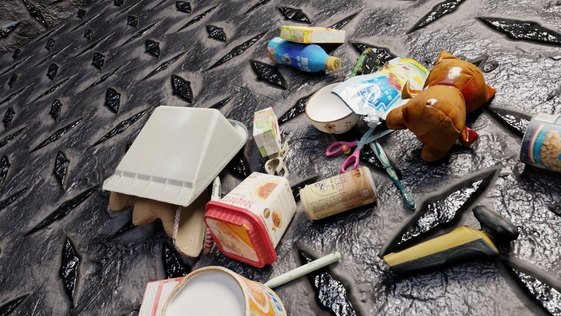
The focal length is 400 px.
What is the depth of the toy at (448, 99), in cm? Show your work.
Opposite edges: (490, 85), (423, 159)
Real size ≈ 16.4 cm
Size in pixels = √((490 − 423)² + (159 − 85)²) = 100 px
Distance from the camera = focal length × real size / size in pixels = 400 × 16.4 / 100 = 65.6 cm
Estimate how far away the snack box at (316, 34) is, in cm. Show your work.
Opposite edges: (280, 33), (345, 36)
Real size ≈ 15.7 cm
Size in pixels = √((345 − 280)² + (36 − 33)²) = 65 px
Distance from the camera = focal length × real size / size in pixels = 400 × 15.7 / 65 = 96.6 cm
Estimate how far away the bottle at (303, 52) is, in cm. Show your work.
Opposite edges: (266, 49), (341, 64)
Real size ≈ 18.2 cm
Size in pixels = √((341 − 266)² + (64 − 49)²) = 76 px
Distance from the camera = focal length × real size / size in pixels = 400 × 18.2 / 76 = 95.8 cm
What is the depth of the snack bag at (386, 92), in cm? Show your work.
Opposite edges: (352, 110), (415, 60)
Real size ≈ 14.8 cm
Size in pixels = √((415 − 352)² + (110 − 60)²) = 80 px
Distance from the camera = focal length × real size / size in pixels = 400 × 14.8 / 80 = 74.0 cm
